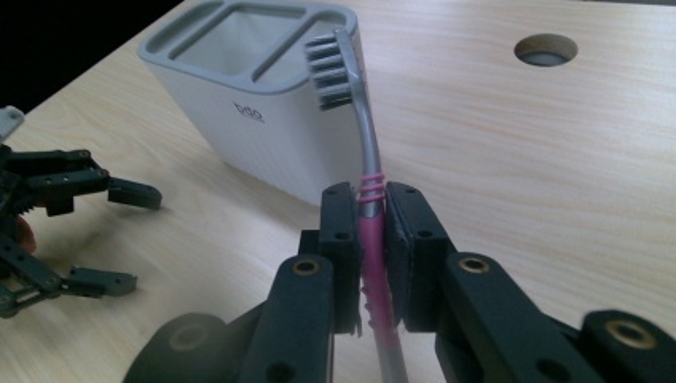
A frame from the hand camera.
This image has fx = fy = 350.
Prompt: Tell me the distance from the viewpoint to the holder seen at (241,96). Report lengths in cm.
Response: About 18.0 cm from the camera.

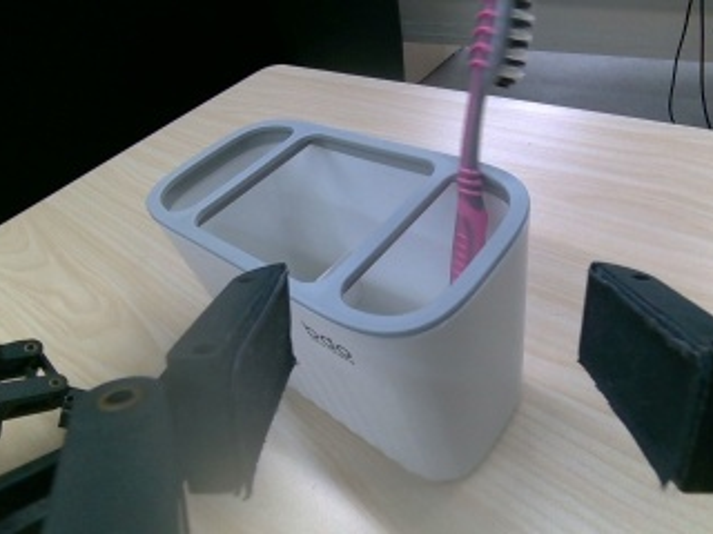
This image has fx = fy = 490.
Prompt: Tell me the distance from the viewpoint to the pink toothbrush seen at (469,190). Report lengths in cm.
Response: About 16.0 cm from the camera.

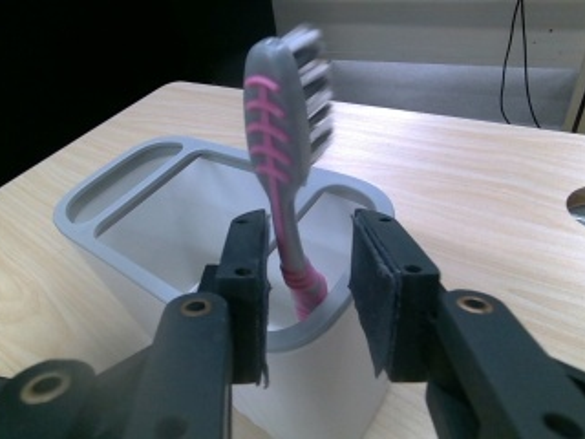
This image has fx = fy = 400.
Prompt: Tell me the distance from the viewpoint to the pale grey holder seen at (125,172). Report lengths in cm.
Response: About 20.5 cm from the camera.

